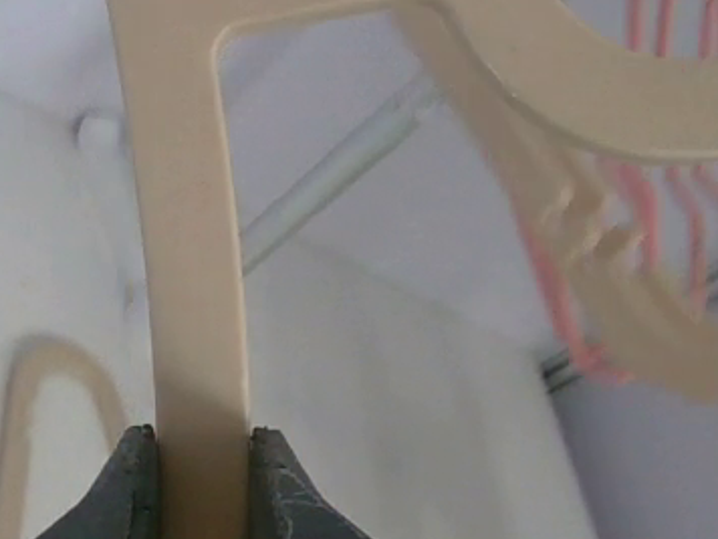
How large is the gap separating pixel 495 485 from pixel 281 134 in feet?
1.28

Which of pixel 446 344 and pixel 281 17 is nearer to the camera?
pixel 281 17

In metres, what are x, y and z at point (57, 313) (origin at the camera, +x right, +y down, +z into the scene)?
(-0.206, 0.030, 0.571)

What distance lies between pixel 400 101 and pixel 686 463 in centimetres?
61.7

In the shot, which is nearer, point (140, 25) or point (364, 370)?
point (140, 25)

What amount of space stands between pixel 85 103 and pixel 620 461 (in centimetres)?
69.3

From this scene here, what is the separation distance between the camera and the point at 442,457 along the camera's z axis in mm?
811

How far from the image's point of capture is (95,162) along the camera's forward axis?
0.67 metres

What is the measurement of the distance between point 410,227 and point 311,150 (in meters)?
0.15

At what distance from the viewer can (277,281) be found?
78.3 cm

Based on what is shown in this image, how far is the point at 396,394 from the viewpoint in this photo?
32.11 inches

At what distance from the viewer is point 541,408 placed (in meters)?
1.01

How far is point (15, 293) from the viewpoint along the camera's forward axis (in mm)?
554

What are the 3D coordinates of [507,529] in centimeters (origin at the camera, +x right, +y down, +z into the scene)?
(13.5, 24.2, 81.7)

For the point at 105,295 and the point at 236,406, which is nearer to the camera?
the point at 236,406

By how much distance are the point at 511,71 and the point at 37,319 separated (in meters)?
0.48

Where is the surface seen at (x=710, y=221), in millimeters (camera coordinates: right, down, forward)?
(350, -46, 949)

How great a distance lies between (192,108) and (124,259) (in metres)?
0.53

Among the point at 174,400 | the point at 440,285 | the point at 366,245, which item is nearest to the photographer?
the point at 174,400

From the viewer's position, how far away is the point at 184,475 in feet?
0.43

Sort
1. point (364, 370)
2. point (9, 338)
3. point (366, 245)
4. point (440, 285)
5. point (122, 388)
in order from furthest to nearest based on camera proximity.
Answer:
point (440, 285) → point (366, 245) → point (364, 370) → point (122, 388) → point (9, 338)

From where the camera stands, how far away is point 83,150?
67.1 cm

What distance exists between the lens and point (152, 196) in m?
0.13
